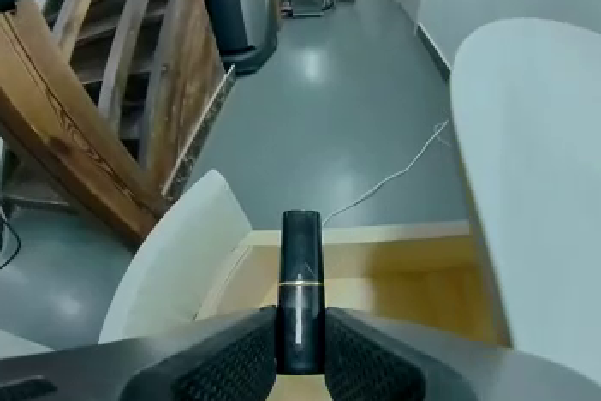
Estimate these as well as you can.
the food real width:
not visible
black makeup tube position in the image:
(302, 281)
